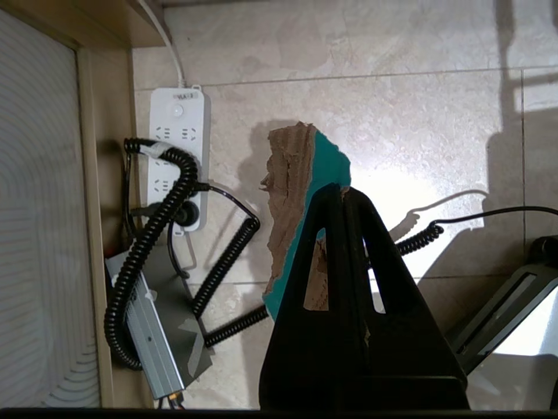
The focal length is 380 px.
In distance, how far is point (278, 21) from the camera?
0.622 meters

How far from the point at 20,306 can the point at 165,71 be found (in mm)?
410

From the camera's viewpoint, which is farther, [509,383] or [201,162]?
[201,162]

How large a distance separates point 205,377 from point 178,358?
0.488 ft

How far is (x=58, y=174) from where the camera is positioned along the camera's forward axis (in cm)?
51.5

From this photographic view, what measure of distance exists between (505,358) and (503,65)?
17.88 inches

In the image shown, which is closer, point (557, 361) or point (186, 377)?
point (557, 361)

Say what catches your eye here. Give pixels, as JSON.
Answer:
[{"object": "torn cardboard scrap", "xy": [297, 192]}]

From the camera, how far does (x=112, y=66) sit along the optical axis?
0.611 m

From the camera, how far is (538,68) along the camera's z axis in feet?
1.877

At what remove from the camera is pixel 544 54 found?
1.870ft

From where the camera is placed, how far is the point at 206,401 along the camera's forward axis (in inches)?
26.59

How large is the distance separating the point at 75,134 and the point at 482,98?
0.613 meters

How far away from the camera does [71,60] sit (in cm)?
54.5

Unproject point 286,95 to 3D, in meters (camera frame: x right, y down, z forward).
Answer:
(0.013, -0.188, 0.627)

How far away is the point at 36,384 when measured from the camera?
46.7 cm

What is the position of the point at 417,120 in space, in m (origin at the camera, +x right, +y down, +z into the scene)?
(0.224, -0.144, 0.600)
